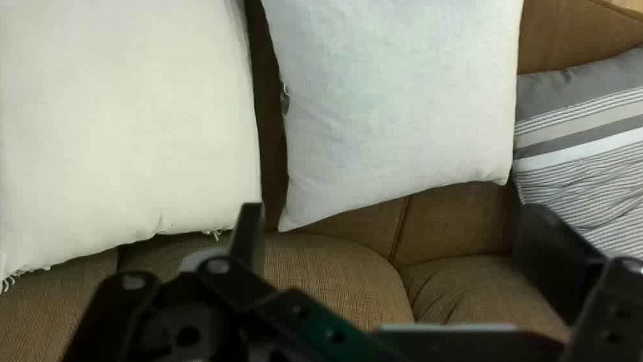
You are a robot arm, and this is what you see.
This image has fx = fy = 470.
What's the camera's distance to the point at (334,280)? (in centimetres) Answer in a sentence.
The distance between the camera and the point at (334,280) comes out to 78.7 cm.
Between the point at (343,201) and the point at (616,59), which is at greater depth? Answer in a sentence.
Depth comparison of the point at (343,201) and the point at (616,59): the farther is the point at (616,59).
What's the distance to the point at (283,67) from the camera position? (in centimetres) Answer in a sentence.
From the lens, the point at (283,67) is about 69.8 cm away.
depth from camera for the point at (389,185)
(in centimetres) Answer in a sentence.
The point at (389,185) has a depth from the camera of 76.0 cm.
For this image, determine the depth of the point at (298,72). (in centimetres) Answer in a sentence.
Relative to the camera, the point at (298,72) sits at a depth of 67.8 cm.
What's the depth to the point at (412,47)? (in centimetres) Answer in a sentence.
From the lens, the point at (412,47) is about 65.7 cm away.
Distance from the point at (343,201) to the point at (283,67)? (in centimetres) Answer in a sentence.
A straight line from the point at (283,67) to the point at (343,201) would be 23.5 cm long.
